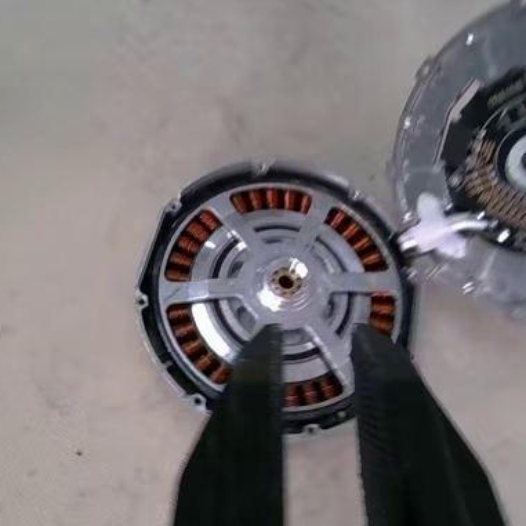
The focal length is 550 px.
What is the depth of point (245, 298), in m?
0.165
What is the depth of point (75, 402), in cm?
17.5
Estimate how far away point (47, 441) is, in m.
0.169
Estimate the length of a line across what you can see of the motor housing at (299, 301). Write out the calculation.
Physical size ≈ 8.3 cm
Edge pixels: (144, 259), (403, 329)
Size in pixels = sqrt((403 - 144)^2 + (329 - 259)^2) = 268 px
